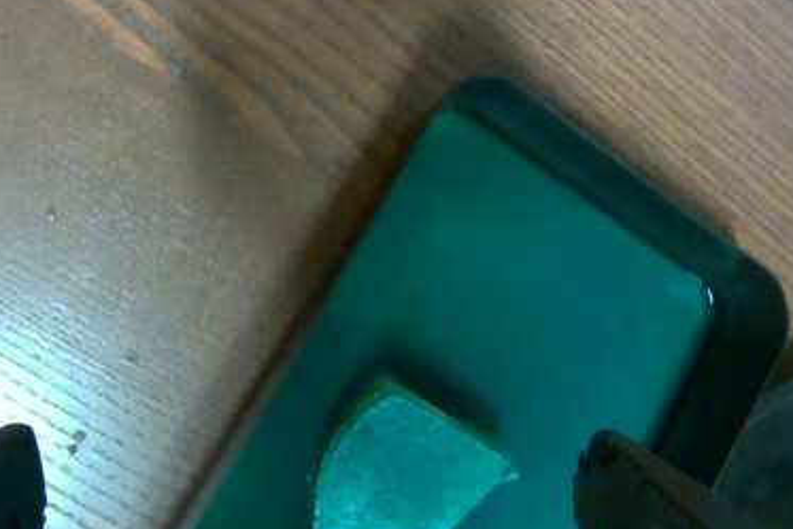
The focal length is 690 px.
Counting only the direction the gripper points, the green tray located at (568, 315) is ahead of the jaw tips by 19 cm.
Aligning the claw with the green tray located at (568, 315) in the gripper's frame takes 12 cm to the right and 10 cm down.
